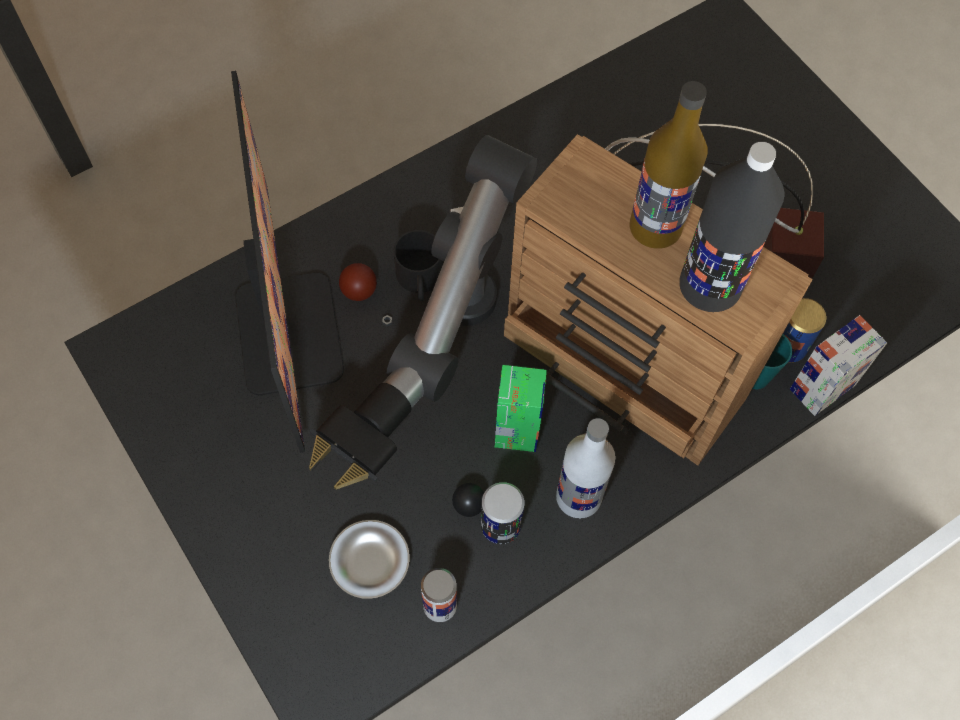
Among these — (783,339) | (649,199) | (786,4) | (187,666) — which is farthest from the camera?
(786,4)

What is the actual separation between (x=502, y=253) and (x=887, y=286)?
2.297 feet

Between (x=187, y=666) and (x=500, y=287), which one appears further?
(x=187, y=666)

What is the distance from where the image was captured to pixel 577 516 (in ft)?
6.237

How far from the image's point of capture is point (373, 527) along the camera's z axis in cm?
187.8

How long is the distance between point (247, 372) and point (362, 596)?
1.477 feet

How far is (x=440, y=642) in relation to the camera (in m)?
1.819

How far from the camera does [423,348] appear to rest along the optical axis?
186.5 centimetres

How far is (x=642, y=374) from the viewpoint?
1.799 meters

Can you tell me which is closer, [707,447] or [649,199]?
[649,199]

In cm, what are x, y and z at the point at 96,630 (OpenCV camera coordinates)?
(-87.9, 62.0, 266.1)

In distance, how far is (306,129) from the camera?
3268 millimetres

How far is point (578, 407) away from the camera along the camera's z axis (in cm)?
199.3

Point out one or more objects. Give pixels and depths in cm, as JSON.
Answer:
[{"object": "can", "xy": [804, 327], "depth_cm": 192.8}]

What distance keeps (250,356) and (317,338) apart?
0.119 meters

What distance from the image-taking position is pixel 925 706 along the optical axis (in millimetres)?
2614

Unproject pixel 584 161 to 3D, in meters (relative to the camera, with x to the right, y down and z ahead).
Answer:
(0.153, -0.291, 1.701)

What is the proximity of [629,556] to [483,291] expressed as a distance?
994 millimetres
